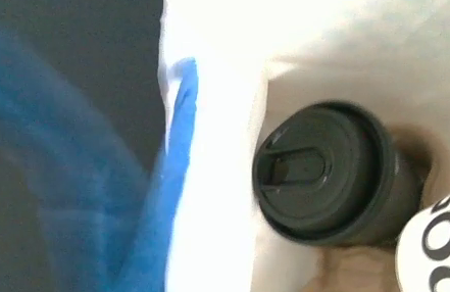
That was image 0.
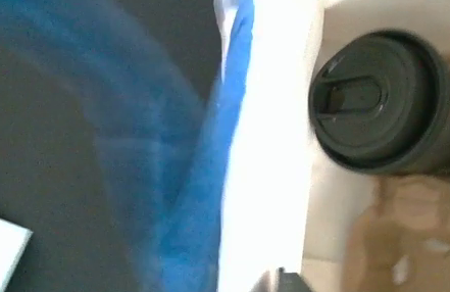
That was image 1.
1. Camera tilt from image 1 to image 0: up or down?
up
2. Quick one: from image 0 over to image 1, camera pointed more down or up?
down
